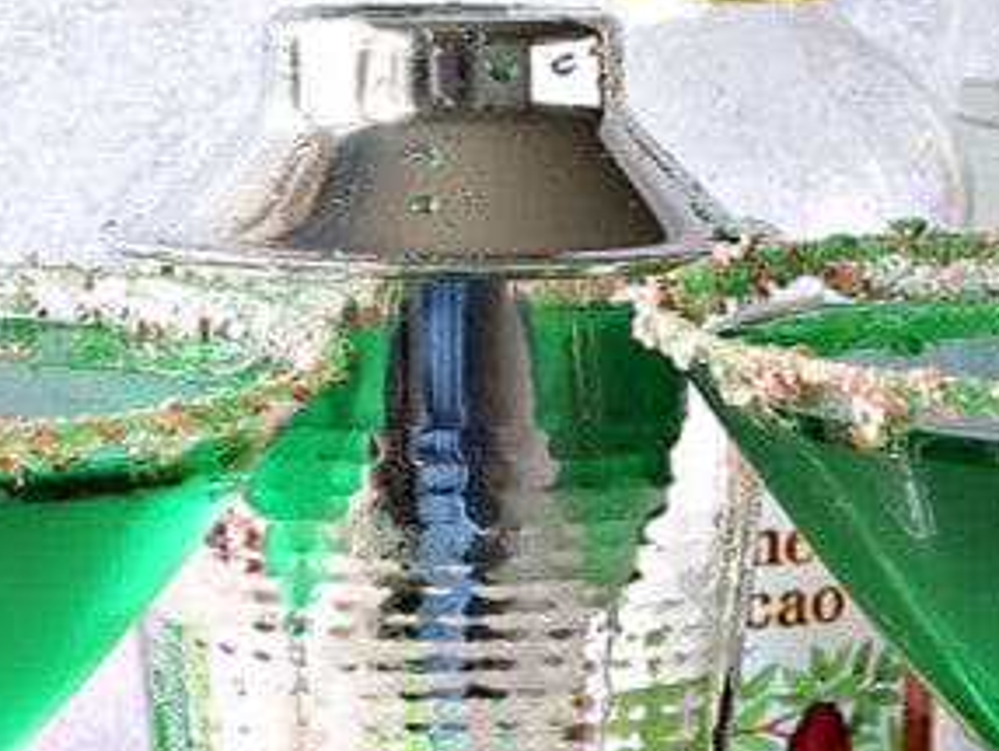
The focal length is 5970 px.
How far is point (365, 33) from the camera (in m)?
0.841
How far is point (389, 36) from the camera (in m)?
0.840
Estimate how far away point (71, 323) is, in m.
0.842
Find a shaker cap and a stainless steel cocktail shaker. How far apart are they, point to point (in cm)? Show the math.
Shaker cap: pixel (434, 155), depth ≈ 83.8 cm
Stainless steel cocktail shaker: pixel (448, 616), depth ≈ 84.5 cm
Offset in the image plane ≈ 6.4 cm
Depth offset = 84.5 − 83.8 = 0.7 cm
Straight-line distance = √(offset in the image plane² + depth offset²) = √(6.4² + 0.7²) = 6.4 cm
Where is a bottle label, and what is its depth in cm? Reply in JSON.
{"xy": [819, 707], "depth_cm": 112.7}
